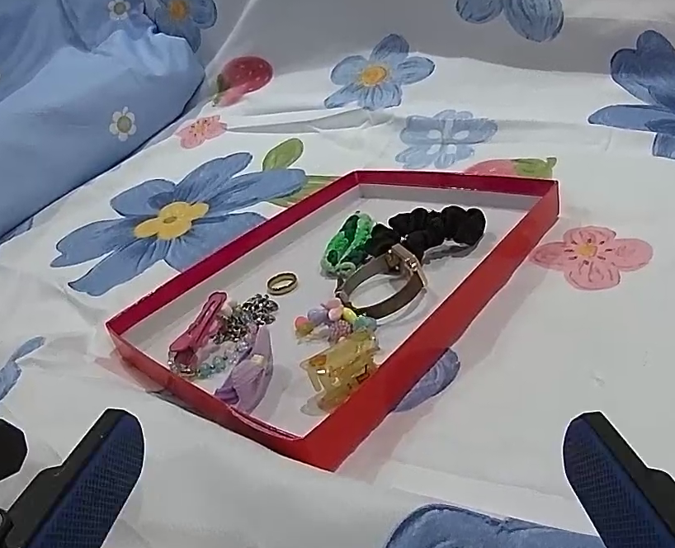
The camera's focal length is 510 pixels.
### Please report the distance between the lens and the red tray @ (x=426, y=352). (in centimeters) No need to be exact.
I'd estimate 25 cm.

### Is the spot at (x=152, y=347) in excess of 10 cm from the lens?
yes

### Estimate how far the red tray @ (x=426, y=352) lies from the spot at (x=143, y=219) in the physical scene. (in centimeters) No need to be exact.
Approximately 40 cm.

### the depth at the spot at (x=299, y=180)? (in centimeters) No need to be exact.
53 cm from the camera.

